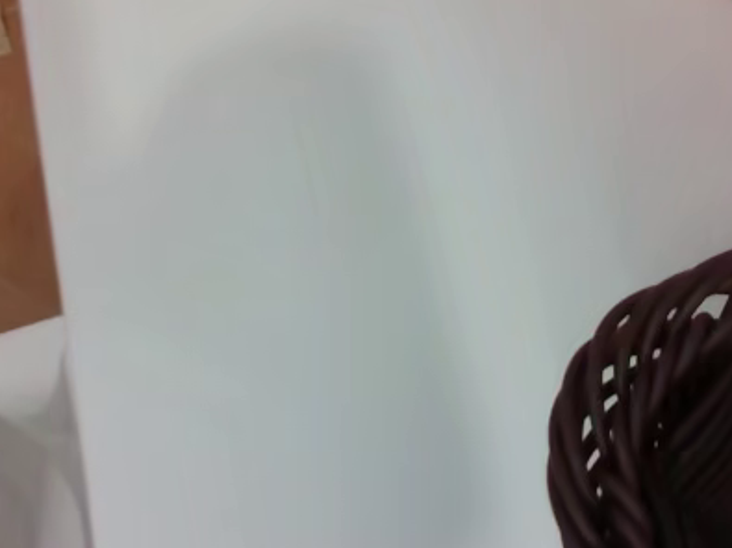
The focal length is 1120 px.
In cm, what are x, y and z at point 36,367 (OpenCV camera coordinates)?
(-24.5, 7.0, 85.2)

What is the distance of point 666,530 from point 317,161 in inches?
6.69

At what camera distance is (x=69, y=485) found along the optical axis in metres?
0.79

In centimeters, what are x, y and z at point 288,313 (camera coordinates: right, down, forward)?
(-2.2, 1.1, 31.8)

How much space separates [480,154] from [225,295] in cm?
8.4

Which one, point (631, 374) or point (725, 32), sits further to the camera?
point (725, 32)

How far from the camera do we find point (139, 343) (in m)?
0.33

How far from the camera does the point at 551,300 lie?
29.8 centimetres

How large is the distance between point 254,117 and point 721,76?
5.31 inches

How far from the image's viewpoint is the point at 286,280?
0.32 meters

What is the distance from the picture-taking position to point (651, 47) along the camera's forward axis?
1.022 ft

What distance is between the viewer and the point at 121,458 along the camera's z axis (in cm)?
31.9

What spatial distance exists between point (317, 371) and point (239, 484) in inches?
1.46

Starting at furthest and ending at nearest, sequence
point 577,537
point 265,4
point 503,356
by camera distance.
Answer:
point 265,4
point 503,356
point 577,537

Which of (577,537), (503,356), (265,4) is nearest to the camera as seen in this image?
(577,537)

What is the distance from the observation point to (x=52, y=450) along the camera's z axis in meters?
0.81

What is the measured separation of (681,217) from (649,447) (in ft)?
0.39

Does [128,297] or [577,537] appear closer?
[577,537]

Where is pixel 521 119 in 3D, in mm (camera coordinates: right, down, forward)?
(44, -44, 316)

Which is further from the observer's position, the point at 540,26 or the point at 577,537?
the point at 540,26

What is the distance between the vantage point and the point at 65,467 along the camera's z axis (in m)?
0.80

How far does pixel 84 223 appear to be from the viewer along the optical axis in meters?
0.34

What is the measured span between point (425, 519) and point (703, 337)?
0.12 metres
